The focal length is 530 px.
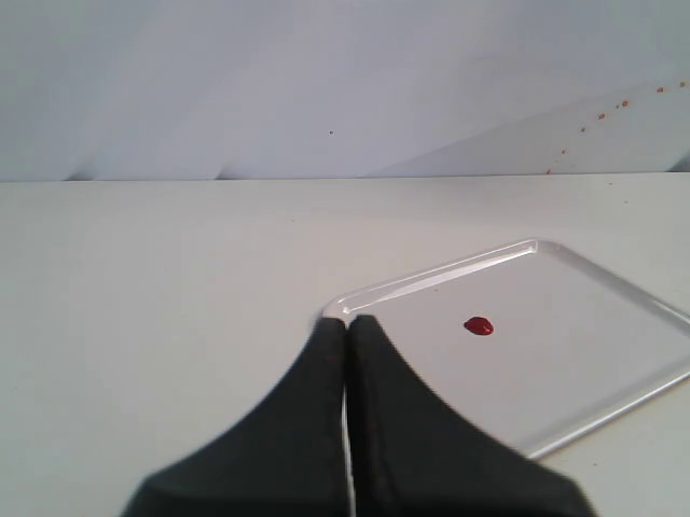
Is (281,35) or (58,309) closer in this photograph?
(58,309)

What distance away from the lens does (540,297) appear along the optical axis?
1.559ft

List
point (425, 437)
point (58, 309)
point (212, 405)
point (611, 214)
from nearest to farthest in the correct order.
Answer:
1. point (425, 437)
2. point (212, 405)
3. point (58, 309)
4. point (611, 214)

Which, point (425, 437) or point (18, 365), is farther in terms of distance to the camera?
point (18, 365)

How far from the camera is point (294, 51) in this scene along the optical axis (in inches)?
24.89

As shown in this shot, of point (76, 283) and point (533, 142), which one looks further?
point (533, 142)

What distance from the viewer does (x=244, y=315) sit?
1.501 ft

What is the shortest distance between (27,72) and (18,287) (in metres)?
0.272

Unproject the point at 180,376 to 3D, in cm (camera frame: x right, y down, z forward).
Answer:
(-12.0, 10.5, 39.4)

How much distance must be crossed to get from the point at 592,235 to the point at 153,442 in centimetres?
46.4

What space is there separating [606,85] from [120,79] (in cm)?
60.6

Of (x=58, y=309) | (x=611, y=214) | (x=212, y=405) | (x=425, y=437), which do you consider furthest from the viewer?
(x=611, y=214)

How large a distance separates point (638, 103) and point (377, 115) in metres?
0.342

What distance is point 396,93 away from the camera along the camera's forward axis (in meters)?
0.678

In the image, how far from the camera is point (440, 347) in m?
0.418

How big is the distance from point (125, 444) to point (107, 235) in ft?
0.993

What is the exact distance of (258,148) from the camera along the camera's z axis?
0.700 metres

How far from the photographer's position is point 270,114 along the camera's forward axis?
675mm

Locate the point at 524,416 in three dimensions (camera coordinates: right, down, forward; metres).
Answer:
(0.121, 0.121, 0.357)

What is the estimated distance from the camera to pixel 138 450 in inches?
13.30

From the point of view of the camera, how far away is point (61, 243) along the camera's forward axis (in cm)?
57.1

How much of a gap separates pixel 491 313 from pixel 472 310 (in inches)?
0.60

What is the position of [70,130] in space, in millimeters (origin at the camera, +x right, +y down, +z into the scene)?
(-339, -129, 667)
